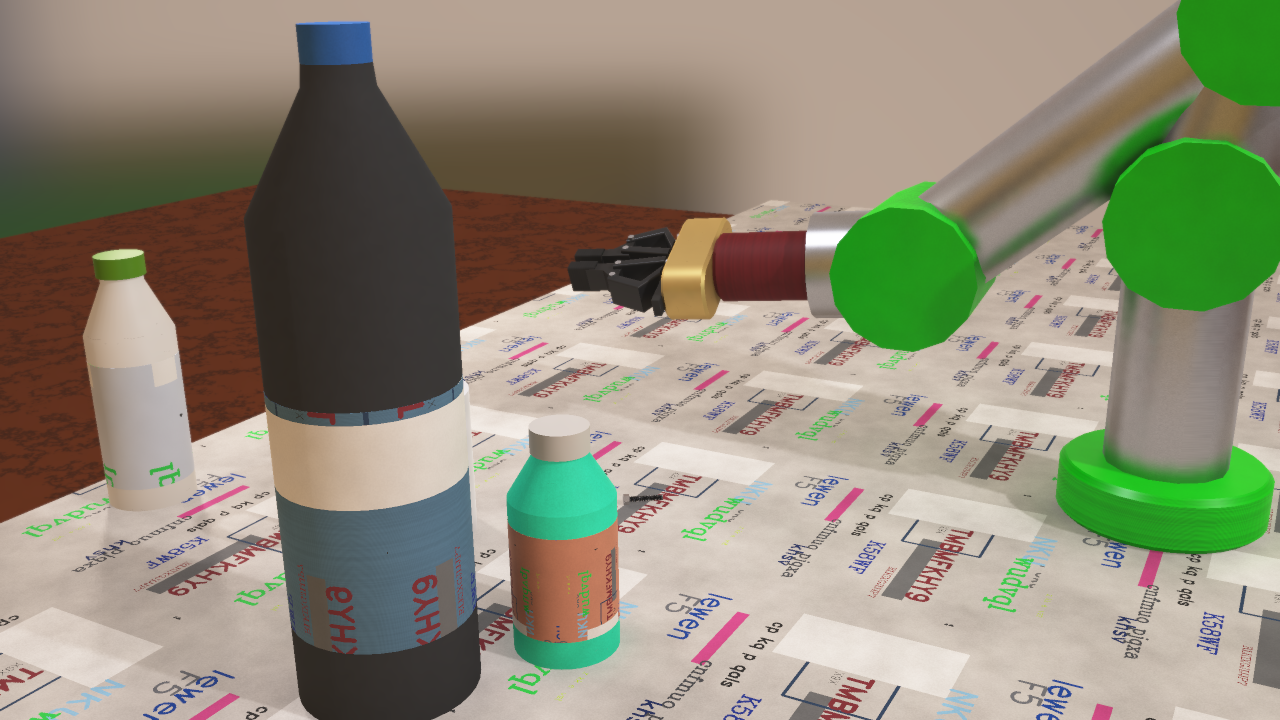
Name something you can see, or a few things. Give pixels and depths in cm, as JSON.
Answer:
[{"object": "bolt", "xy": [640, 498], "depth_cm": 79.0}]

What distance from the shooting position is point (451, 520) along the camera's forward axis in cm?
55.2

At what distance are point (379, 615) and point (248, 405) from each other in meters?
2.795

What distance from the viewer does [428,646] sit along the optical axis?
556 mm

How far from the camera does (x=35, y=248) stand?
5.061 metres

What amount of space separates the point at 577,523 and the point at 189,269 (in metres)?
4.433

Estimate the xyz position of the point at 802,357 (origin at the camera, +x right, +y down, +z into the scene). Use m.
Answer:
(0.144, -0.002, 1.080)

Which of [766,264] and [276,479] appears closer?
[276,479]

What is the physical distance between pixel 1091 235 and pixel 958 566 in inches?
37.84

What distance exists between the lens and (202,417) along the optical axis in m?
3.105

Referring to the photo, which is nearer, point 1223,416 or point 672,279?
point 1223,416

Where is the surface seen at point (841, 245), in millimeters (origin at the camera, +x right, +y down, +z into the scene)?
(129, -73, 781)

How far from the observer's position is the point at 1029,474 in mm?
827

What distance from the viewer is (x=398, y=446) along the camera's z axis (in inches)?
20.55

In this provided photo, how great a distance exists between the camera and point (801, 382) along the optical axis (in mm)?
1016

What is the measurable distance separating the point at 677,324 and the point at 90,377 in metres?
0.565

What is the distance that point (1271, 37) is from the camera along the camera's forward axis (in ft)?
2.048

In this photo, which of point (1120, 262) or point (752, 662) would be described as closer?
point (752, 662)
